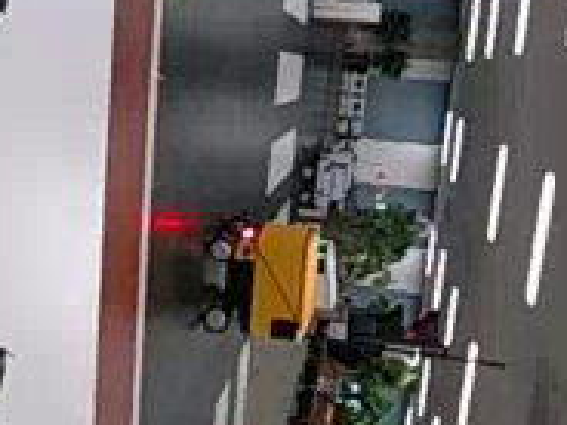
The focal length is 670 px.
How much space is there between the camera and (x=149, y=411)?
148.36 inches

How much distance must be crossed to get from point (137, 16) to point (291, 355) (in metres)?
8.015

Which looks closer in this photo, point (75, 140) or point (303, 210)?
point (75, 140)

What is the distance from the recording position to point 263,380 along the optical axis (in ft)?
25.297

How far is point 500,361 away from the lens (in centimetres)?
717.2

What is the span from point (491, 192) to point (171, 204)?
20.622 feet

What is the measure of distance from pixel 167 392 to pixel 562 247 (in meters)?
3.531

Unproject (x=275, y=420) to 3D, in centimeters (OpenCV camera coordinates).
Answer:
(-11.0, 280.1, 914.9)

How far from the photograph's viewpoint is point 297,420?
11315mm

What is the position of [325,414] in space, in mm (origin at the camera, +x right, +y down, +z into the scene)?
(717, 3506, 11814)

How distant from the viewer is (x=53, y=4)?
415 mm

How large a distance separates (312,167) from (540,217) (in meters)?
4.633

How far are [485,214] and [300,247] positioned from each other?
5.362m

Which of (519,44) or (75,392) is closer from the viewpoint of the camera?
(75,392)

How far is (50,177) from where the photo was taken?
0.444 m

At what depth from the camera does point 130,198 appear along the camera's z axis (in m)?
3.121

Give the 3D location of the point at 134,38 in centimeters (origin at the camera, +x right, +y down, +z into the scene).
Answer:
(-65.3, -76.1, 286.6)

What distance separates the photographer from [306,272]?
14.578 feet

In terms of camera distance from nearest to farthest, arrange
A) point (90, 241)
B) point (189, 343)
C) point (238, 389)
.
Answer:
point (90, 241) < point (189, 343) < point (238, 389)

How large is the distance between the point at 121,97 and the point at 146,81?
0.263 m

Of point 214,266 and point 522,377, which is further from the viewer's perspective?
point 522,377

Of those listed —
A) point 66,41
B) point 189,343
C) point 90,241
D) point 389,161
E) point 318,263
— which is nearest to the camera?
point 66,41

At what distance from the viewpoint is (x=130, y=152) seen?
3042 mm
